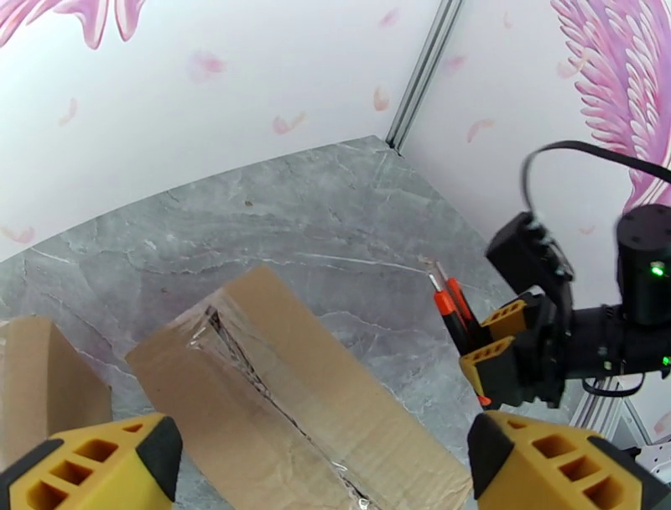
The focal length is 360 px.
Seen from the wrist camera, the taped box at x=285, y=393 is offset from the fingertips by 3 centimetres left.
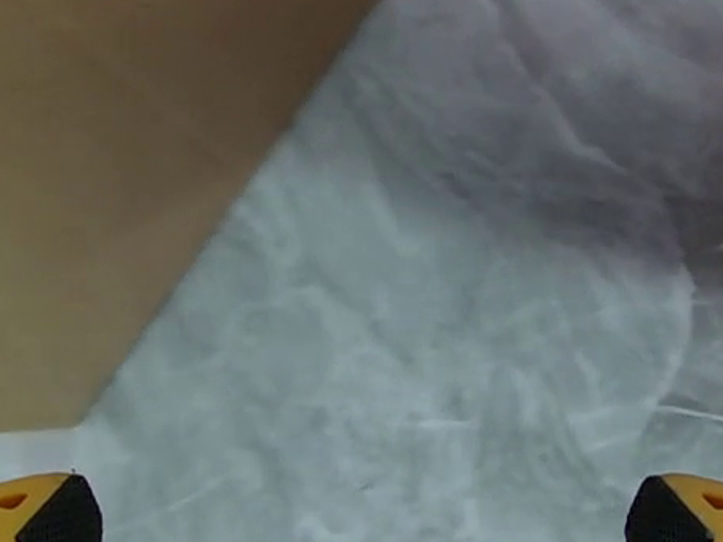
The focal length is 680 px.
Seen from the wrist camera, the box at x=53, y=96 is offset from the fingertips by 8 centimetres left.
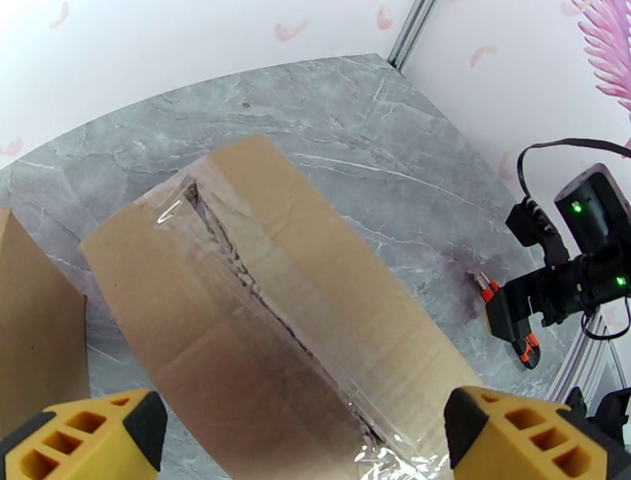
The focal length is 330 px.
Seen from the wrist camera, the express box at x=260, y=300 is offset from the fingertips by 2 centimetres left.
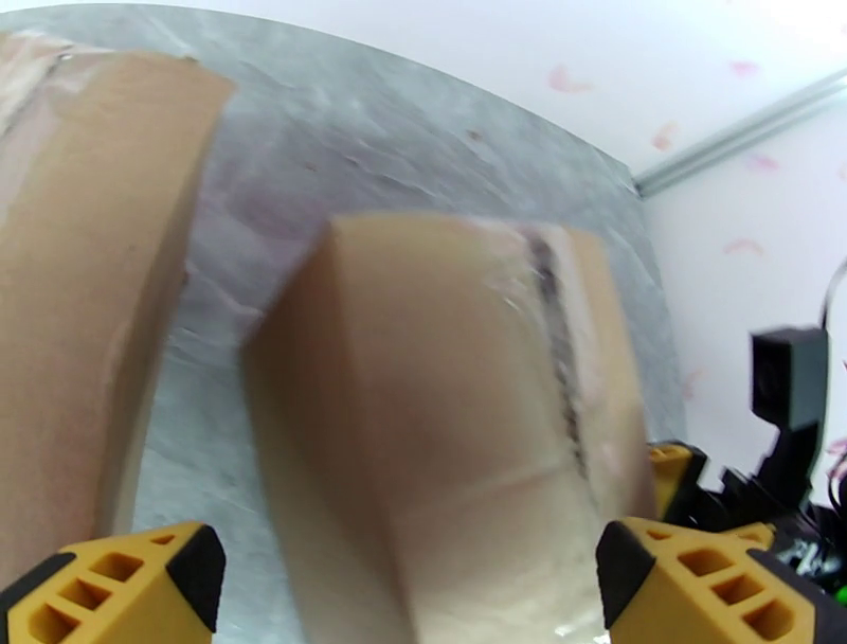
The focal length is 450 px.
Seen from the wrist camera, the box at x=456, y=425 is offset from the fingertips by 1 centimetre right.
